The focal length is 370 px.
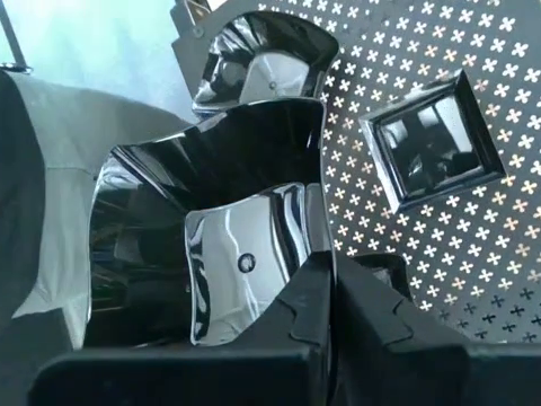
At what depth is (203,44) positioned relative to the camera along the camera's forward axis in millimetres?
293

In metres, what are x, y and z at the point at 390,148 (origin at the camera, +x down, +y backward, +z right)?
(-0.033, -0.219, 0.073)

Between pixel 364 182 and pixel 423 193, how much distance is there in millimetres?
40

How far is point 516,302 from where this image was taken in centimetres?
19.8

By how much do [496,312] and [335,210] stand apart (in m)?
0.12

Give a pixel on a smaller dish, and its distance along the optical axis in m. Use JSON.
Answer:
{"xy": [266, 56], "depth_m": 0.248}

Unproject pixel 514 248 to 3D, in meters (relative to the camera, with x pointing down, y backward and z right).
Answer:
(0.026, -0.196, 0.138)

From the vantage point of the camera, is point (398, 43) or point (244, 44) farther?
point (244, 44)

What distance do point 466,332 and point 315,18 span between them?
0.736 feet

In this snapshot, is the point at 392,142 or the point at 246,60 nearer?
the point at 392,142

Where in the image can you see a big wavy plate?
(212, 236)

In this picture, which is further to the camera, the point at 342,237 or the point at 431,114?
the point at 342,237

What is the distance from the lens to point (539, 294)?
19.2 cm

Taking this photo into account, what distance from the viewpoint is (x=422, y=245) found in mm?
222

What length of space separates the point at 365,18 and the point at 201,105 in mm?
126

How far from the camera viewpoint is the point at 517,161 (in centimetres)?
19.3

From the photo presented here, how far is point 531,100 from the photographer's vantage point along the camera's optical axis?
18.8 centimetres

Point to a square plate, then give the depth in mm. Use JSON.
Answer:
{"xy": [433, 138], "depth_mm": 205}

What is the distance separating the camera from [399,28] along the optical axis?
219 mm

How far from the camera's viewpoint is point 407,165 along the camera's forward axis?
214 mm
